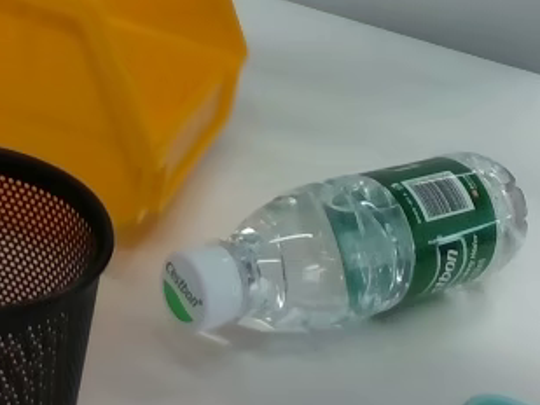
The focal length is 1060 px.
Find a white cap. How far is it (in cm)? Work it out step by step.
Location: (205, 297)
Edges: (195, 250), (211, 329)
Span in pixels = √((211 - 195)² + (329 - 250)²) = 81 px
True span ≈ 2.9 cm
Depth = focal length · true span / span in pixels = 1060 · 2.9 / 81 = 38.0 cm
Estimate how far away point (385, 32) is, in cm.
77.5
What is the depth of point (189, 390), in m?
0.39
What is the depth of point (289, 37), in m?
0.72
